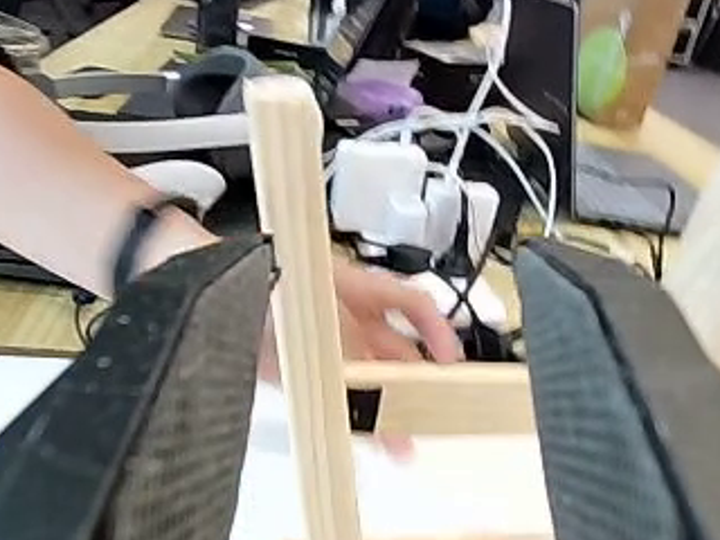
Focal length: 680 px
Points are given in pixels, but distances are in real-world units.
Measured point to point, the spot at [176, 415] and the spot at [469, 293] are 48.8 cm apart.
The spot at [615, 424] and the spot at [230, 14] are 127.0 cm apart.
From the lens, the spot at [615, 424] is about 6.3 cm away.
Out of the spot at [176, 415] and the spot at [469, 293], the one further from the camera is the spot at [469, 293].
Ranking the spot at [230, 14] and the spot at [124, 457] by depth, the farther comes out as the spot at [230, 14].
